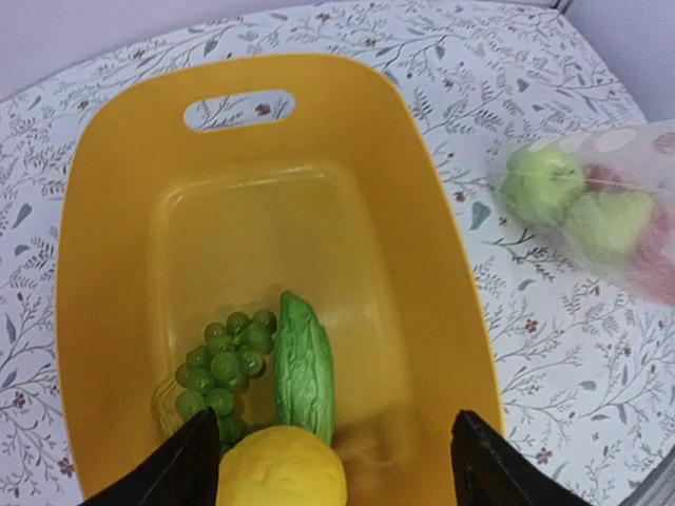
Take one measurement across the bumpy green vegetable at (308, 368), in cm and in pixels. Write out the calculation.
Real span ≈ 3.8 cm
Edge pixels: (275, 368), (333, 368)
Apparent span = 333 - 275 = 58 px
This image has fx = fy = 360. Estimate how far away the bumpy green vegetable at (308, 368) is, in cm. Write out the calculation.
Distance = focal length · real span / apparent span = 360 · 3.8 / 58 = 23.6 cm
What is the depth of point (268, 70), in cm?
21.7
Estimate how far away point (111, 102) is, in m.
0.187
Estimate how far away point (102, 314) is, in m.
0.184
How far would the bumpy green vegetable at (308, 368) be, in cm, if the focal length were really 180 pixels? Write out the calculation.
Distance = focal length · real span / apparent span = 180 · 3.8 / 58 = 11.8 cm
